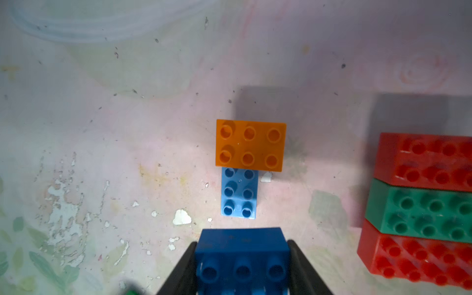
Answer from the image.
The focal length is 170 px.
What's the actual width across the orange brick at (249, 142)?
About 0.030 m

Report the longest visible dimension of the orange brick at (249, 142).
About 0.047 m

what's the real distance the green lego brick at (405, 211) to the orange brick at (249, 142)
About 0.108 m

Guess how far the orange brick at (249, 142) is from the lens.
About 0.114 m

For this image, determine the depth of the green lego brick at (405, 211).
About 0.106 m

